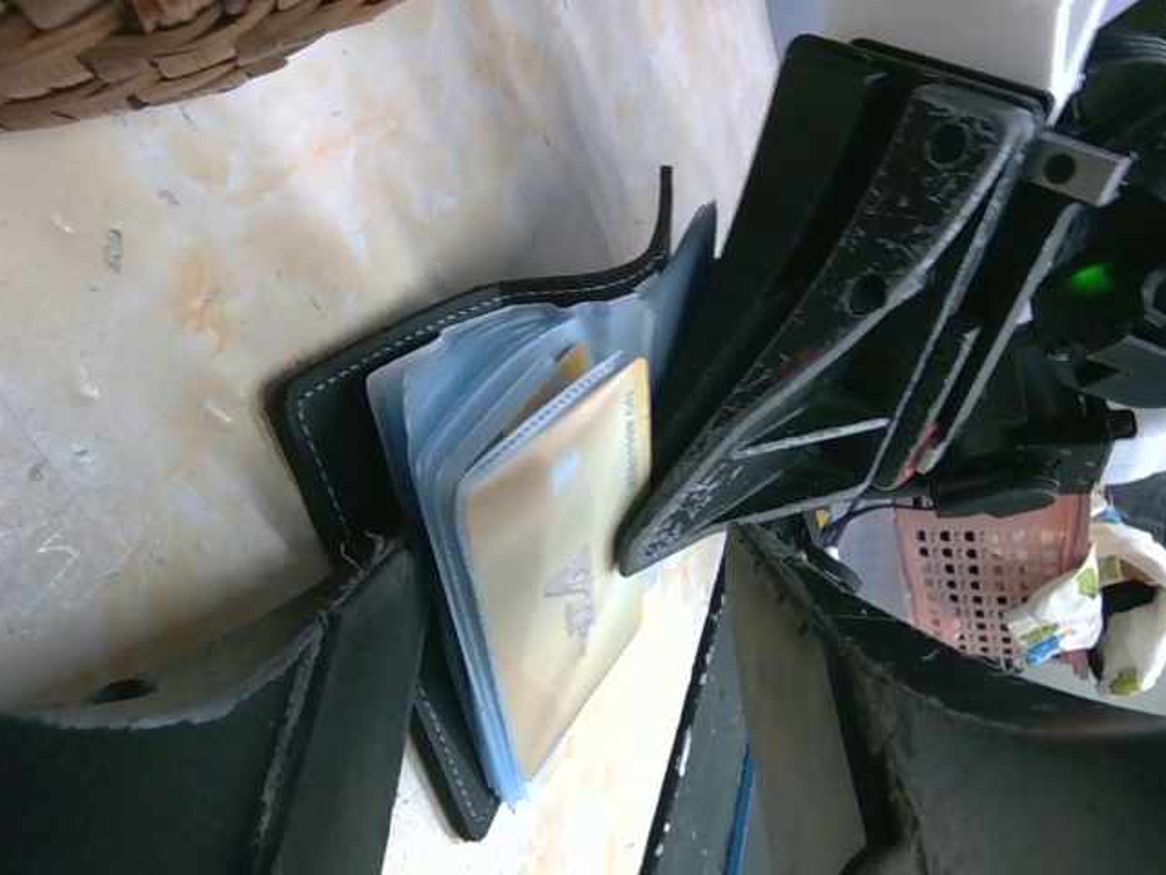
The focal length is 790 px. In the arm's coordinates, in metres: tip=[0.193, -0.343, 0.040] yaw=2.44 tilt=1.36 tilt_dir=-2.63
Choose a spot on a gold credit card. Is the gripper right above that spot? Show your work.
Gold credit card: at (547, 493)
Spot straight below the gripper: (540, 542)
Gap right in the picture ~ -0.004 m
Gap up in the picture ~ 0.009 m
Picture right, in the arm's axes = (cos(yaw), sin(yaw)) = (cos(2.44), sin(2.44)) = (-0.764, 0.645)
Picture up, in the arm's axes = (-sin(yaw), cos(yaw)) = (-0.645, -0.764)
Move = gap right * picture right + gap up * picture up = -0.004 * (-0.764, 0.645) + 0.009 * (-0.645, -0.764) = (-0.003, -0.009) m
Goal = tip + move = (0.193, -0.343) + (-0.003, -0.009) = (0.190, -0.352) m
Length of the move = sqrt((-0.003)**2 + (-0.009)**2) = 0.009 m
Lined up (within 0.02 m)? 0.009 < 0.02, so yes
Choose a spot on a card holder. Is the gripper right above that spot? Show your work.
Card holder: at (321, 414)
Spot straight below the gripper: (540, 542)
Gap right in the picture ~ -0.040 m
Gap up in the picture ~ 0.018 m
Picture right, in the arm's axes = (cos(yaw), sin(yaw)) = (cos(2.44), sin(2.44)) = (-0.764, 0.645)
Picture up, in the arm's axes = (-sin(yaw), cos(yaw)) = (-0.645, -0.764)
Move = gap right * picture right + gap up * picture up = -0.040 * (-0.764, 0.645) + 0.018 * (-0.645, -0.764) = (0.019, -0.040) m
Goal = tip + move = (0.193, -0.343) + (0.019, -0.040) = (0.212, -0.383) m
Length of the move = sqrt(0.019**2 + (-0.040)**2) = 0.044 m
Lined up (within 0.02 m)? 0.044 >= 0.02, so no
